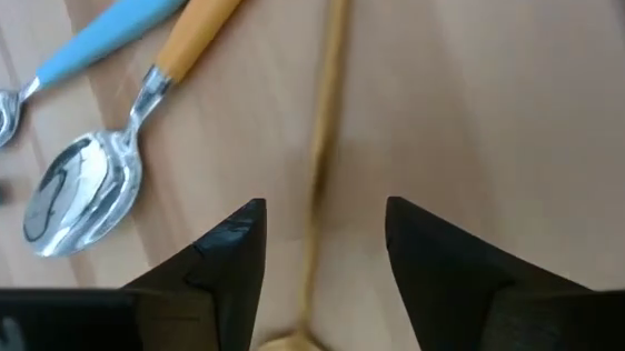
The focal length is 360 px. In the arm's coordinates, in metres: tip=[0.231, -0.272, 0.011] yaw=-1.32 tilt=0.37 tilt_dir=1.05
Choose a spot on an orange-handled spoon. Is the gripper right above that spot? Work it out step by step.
Orange-handled spoon: pixel (140, 118)
Going straight down, the gripper lands at: (330, 203)
Gap right in the picture ≈ -0.077 m
Gap up in the picture ≈ 0.031 m
Picture right, in the arm's axes = (cos(yaw), sin(yaw)) = (cos(-1.32), sin(-1.32)) = (0.248, -0.969)
Picture up, in the arm's axes = (-sin(yaw), cos(yaw)) = (0.969, 0.248)
Move = gap right · picture right + gap up · picture up = -0.077 · (0.248, -0.969) + 0.031 · (0.969, 0.248) = (0.011, 0.082) m
Goal = tip + move = (0.231, -0.272) + (0.011, 0.082) = (0.242, -0.190) m
Distance to move = √(0.011² + 0.082²) = 0.083 m
Lined up (within 0.02 m)? 0.083 ≥ 0.02, so no
